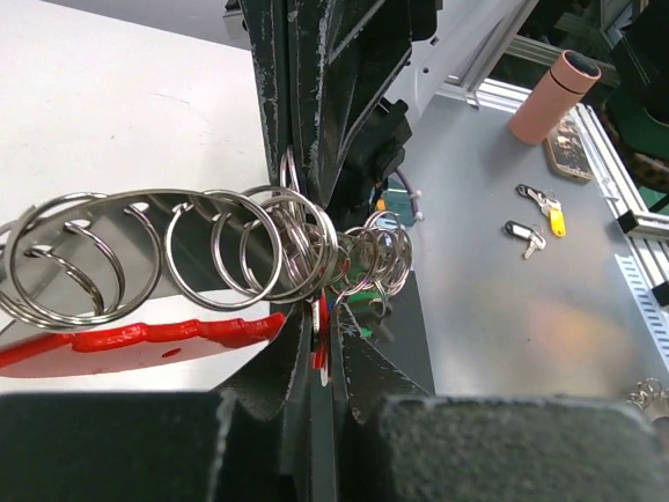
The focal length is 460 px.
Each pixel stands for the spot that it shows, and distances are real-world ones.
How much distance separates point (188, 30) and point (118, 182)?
0.34 meters

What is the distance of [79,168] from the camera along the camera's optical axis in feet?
1.51

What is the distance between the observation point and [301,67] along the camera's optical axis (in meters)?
0.11

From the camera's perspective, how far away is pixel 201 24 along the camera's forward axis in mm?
680

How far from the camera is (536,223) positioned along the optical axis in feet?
2.11

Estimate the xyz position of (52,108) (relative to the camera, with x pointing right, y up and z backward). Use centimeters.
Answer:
(-31.0, 15.7, -49.2)

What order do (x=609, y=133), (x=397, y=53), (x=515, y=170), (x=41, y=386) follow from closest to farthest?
(x=397, y=53) → (x=41, y=386) → (x=515, y=170) → (x=609, y=133)

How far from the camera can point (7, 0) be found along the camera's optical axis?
0.56m

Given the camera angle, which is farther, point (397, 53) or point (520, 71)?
point (520, 71)

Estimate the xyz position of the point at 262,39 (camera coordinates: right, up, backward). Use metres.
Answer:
(-0.019, 0.054, -0.116)

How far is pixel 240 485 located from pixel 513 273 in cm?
57.9

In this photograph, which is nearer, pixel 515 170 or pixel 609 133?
pixel 515 170

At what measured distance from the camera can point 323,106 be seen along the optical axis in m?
0.12

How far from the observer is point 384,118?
429mm

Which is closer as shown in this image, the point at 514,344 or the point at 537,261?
the point at 514,344

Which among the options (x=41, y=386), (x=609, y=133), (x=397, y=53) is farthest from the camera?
(x=609, y=133)

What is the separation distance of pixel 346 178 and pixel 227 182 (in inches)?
5.59

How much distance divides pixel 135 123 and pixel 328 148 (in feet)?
1.55

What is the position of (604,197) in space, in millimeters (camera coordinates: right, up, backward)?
(438, 87, -739)

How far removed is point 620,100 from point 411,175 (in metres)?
0.86

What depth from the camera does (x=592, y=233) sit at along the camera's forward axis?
0.67 metres

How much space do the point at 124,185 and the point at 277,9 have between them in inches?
16.06

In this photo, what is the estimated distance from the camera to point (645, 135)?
1.10 m
